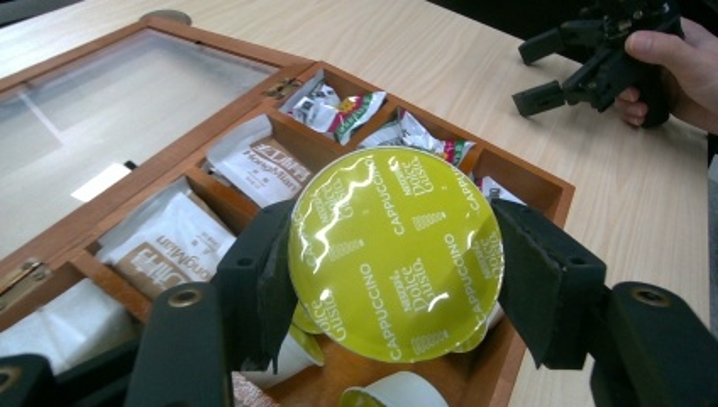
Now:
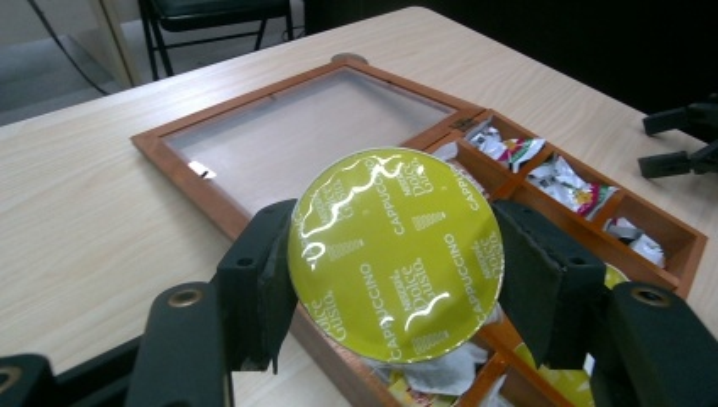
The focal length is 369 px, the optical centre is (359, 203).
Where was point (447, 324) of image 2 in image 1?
moved
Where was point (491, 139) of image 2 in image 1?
[322, 102]
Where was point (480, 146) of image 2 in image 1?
[305, 114]
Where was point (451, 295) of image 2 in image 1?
moved
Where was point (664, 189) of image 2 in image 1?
[543, 126]
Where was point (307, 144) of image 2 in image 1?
[82, 147]
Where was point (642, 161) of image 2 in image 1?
[516, 98]
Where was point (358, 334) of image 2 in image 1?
moved
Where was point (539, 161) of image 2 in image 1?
[379, 123]
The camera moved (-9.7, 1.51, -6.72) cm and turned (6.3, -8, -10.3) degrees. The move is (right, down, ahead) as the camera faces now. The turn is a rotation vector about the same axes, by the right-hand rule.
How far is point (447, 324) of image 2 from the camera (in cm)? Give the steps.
Match in image 1: it moved, so can't triangulate
Depth by eye ≈ 8.1 cm
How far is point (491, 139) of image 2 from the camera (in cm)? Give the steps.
Match in image 1: (322, 102)
Lens distortion: small
Without the rotation = (322, 102) rotated by (-6.3, 8, 10.3) degrees = (388, 144)
Shift in x = 388 − 491 = -103 px
Pixels from centre = 388 − 359 = 29 px
Depth = (focal length × move right − pixels from centre × move ahead) ÷ shift = (369 × (-9.7) − 29 × (-6.72)) ÷ (-103) = (-3579.3 − (-194.88)) ÷ (-103) = -3384.42 ÷ (-103) = 32.9 cm
